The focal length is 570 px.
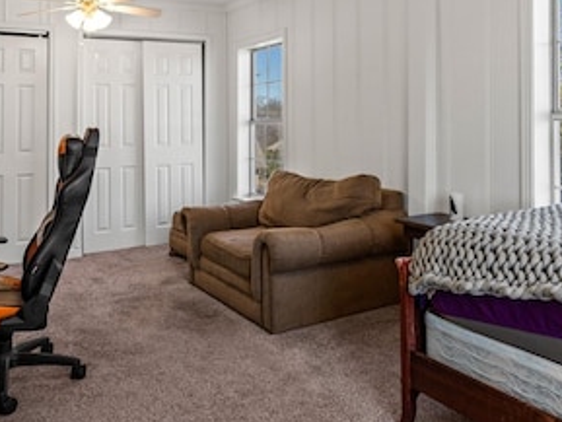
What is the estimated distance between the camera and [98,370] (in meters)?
2.97

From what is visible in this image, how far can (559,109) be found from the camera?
3.09m

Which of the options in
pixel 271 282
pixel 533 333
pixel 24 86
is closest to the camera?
pixel 533 333

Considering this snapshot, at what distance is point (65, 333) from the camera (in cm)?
347

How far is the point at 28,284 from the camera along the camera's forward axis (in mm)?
2645

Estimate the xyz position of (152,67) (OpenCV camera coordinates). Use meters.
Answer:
(-1.33, -1.50, 5.66)

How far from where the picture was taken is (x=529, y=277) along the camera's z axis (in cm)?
186

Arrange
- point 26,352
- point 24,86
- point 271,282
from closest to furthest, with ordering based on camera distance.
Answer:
point 26,352
point 271,282
point 24,86

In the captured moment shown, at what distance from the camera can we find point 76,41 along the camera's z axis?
17.3 feet

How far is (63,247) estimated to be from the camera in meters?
2.67

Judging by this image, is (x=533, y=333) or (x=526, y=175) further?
(x=526, y=175)

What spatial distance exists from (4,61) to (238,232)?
282cm

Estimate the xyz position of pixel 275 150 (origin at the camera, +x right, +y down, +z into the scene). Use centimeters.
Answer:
(-6, -61, 554)

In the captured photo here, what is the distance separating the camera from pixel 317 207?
4.04 m

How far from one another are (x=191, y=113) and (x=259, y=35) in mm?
1172

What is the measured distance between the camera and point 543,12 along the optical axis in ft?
9.95

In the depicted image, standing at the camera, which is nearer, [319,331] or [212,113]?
[319,331]

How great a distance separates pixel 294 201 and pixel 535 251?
2.63 m

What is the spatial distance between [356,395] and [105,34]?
426cm

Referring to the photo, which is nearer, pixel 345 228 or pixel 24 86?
pixel 345 228

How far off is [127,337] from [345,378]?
132 cm

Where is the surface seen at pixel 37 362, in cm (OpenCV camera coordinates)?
(-118, 71, 284)

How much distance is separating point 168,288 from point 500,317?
9.48 ft
